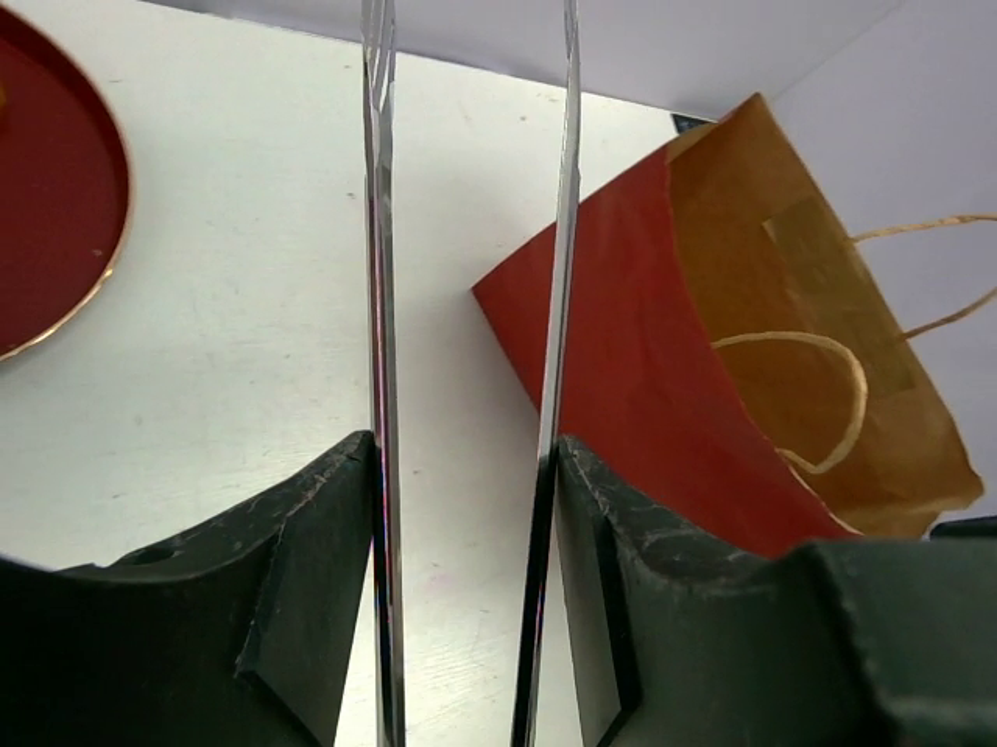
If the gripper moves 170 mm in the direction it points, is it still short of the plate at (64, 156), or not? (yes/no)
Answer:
yes
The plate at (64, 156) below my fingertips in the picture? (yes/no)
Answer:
no
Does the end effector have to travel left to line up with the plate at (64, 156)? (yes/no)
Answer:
yes
